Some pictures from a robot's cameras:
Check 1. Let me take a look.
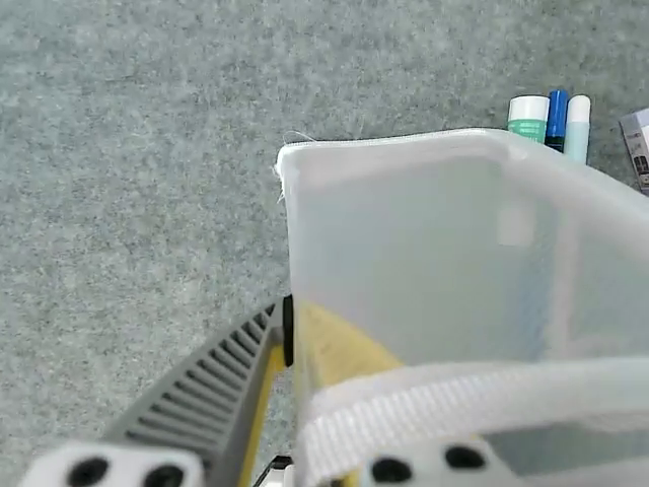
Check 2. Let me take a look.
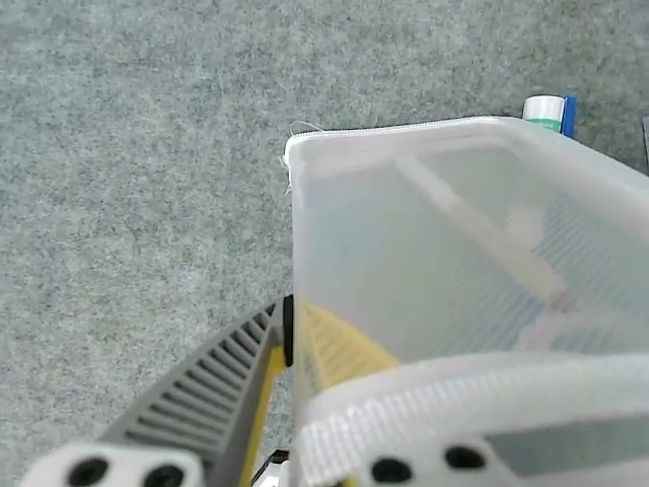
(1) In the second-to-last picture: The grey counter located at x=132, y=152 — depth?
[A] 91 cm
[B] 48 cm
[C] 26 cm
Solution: [C]
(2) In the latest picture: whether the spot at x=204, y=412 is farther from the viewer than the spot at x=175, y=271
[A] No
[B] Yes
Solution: [A]
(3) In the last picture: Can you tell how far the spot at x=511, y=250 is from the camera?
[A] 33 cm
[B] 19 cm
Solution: [B]
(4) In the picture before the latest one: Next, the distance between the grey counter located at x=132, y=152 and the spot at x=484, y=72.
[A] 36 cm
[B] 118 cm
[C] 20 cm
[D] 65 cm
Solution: [C]
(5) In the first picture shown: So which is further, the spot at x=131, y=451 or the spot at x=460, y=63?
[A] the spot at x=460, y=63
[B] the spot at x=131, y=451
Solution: [A]
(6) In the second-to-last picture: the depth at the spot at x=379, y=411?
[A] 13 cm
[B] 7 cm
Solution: [B]
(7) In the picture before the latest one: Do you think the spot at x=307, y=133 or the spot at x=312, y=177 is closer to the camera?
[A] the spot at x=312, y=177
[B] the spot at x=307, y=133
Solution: [A]
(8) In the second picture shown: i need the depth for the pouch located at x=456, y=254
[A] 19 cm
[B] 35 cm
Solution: [A]
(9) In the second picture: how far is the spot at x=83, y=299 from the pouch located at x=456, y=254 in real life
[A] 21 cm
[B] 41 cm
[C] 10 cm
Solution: [A]
